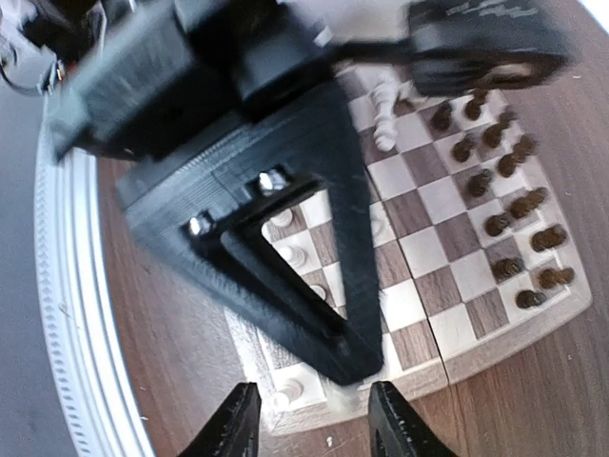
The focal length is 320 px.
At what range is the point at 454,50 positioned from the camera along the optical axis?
0.234ft

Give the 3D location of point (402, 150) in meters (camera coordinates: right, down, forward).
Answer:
(0.074, -0.059, 0.242)

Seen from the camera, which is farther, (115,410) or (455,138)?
(115,410)

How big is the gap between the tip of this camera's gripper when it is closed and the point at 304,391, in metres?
0.141

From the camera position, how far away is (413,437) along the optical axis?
0.061 meters

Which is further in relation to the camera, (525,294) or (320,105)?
(525,294)

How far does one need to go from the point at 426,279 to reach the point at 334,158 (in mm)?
178

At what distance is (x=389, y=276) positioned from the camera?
8.82 inches

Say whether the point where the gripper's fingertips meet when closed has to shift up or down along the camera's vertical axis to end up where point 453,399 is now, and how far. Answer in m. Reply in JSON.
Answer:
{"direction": "down", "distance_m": 0.086}

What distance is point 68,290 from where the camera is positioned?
0.295m

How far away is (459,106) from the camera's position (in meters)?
0.243

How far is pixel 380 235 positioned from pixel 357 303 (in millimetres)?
157

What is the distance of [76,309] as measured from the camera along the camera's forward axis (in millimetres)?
289

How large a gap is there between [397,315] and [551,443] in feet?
0.684

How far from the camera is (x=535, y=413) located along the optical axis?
199 millimetres

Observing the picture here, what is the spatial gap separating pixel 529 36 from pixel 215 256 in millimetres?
107

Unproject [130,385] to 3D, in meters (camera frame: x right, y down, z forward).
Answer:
(-0.179, 0.159, 0.263)

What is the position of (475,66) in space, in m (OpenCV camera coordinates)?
(0.050, -0.048, 0.080)

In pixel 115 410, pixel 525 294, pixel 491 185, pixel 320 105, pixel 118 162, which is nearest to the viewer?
pixel 320 105

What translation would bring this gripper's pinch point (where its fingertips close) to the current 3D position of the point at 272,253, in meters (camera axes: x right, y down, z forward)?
(-0.014, -0.045, 0.020)

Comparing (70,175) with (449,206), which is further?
(70,175)

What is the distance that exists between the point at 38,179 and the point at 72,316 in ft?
0.700

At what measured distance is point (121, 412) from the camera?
0.258m

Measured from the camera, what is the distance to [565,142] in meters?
0.243

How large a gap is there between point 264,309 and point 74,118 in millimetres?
66

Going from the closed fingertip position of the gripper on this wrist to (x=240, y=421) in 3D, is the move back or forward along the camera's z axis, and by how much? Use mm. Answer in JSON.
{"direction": "back", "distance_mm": 18}

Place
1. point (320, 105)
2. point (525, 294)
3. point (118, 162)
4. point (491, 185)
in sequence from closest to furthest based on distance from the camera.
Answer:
point (320, 105) → point (525, 294) → point (491, 185) → point (118, 162)
